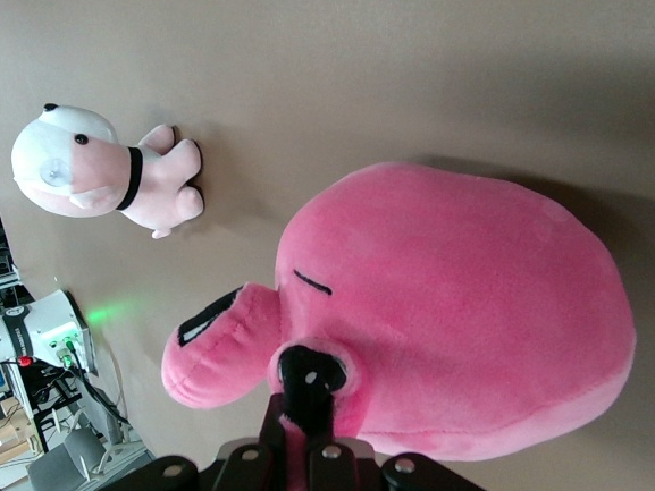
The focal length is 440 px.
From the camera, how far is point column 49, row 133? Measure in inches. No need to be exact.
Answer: 16
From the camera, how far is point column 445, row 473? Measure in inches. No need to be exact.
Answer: 4
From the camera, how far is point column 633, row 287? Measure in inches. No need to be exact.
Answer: 9
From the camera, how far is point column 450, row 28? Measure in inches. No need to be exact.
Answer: 11
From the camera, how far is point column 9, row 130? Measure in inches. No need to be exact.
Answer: 43
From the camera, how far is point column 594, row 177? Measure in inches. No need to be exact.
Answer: 9
